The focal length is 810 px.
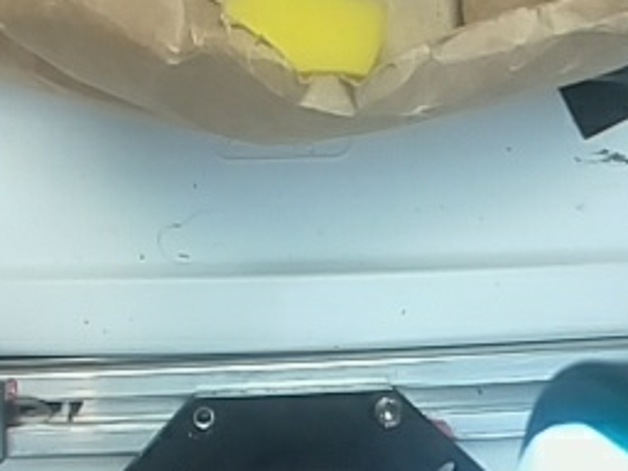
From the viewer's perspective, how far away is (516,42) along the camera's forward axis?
0.559 ft

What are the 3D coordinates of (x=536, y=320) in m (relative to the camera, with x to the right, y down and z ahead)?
(0.077, 0.029, 0.297)

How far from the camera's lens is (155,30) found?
160mm

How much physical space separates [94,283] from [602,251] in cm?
17.8

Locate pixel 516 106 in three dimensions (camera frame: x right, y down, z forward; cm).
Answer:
(7.2, -4.5, 29.4)

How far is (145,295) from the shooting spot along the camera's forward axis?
0.920 feet

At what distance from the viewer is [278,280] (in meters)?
0.286

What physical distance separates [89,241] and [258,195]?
6.1 centimetres

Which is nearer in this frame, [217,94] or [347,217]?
[217,94]

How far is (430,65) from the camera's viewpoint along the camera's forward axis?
0.559ft

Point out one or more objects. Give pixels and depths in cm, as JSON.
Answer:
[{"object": "white plastic lid", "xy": [302, 217], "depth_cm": 28.6}]

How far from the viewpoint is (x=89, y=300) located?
27.8 cm

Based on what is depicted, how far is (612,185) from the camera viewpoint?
29.9 centimetres

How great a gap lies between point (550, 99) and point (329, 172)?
0.083 m

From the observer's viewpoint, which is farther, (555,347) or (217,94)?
(555,347)

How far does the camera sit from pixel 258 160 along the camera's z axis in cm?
28.4

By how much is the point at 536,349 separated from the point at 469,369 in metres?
0.024
